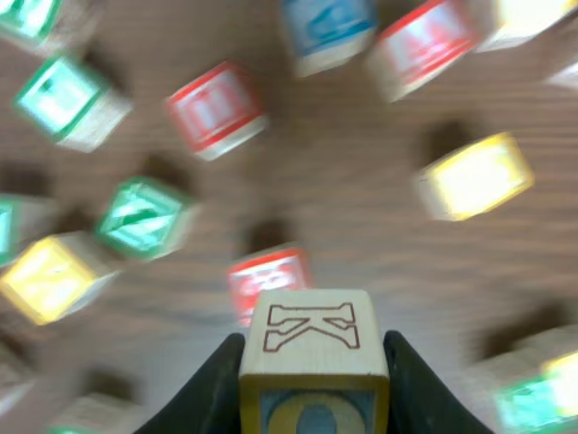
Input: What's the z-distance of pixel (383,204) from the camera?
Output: It's roughly 21.4 cm from the lens.
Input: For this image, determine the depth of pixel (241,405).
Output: Maybe 7.6 cm.
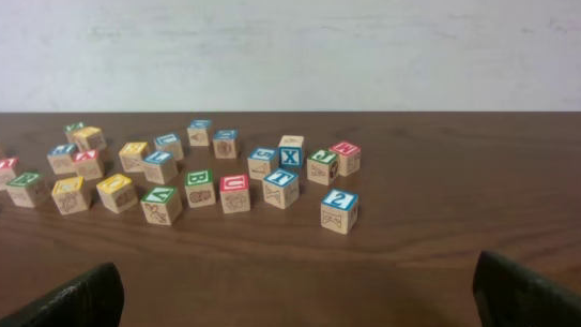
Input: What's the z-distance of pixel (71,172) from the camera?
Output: It's roughly 47.5 cm from the lens.
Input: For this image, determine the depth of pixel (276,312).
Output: Maybe 27.7 cm.
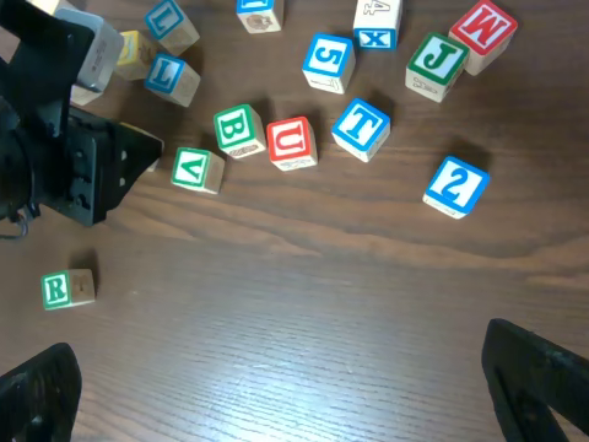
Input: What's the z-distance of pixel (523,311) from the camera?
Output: It's roughly 27.2 cm from the lens.
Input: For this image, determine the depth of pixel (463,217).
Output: Maybe 28.6 cm.
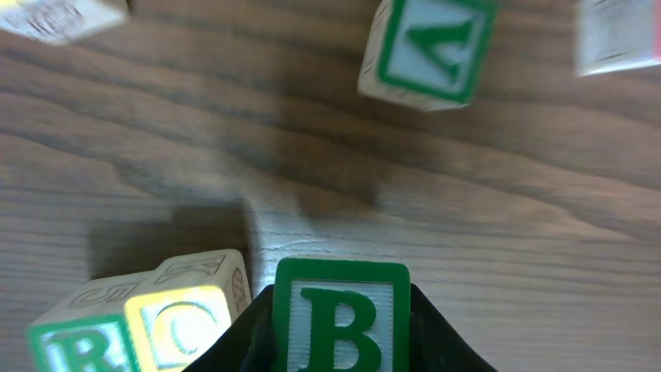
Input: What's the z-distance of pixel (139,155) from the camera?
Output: It's roughly 12.1 cm from the lens.
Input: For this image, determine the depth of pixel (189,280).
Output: Maybe 10.6 cm.
